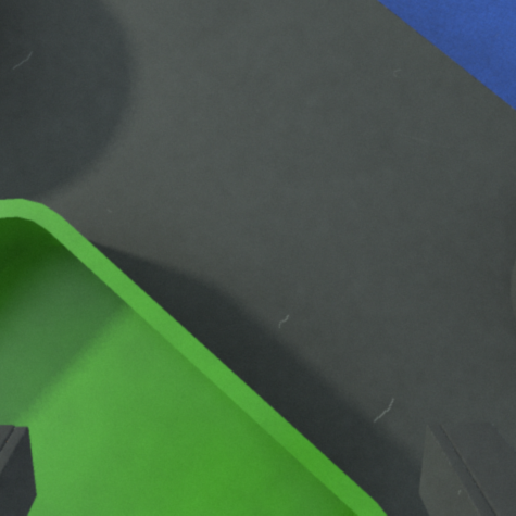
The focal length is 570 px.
**Where is the tray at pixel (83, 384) left-right relative to the gripper fingers, and how far?**
left by 0.057 m

**Which side would I find the spot at pixel (2, 297) on relative to my fingers, left or right?**
left

**how far r the fingers from the spot at pixel (194, 273)**
0.136 m

**How far forward along the gripper's axis does the tray sit relative to the gripper's fingertips?**
0.111 m

**Does the TCP fall short of the spot at pixel (2, 297) after 0.2 m along its heading?**
no

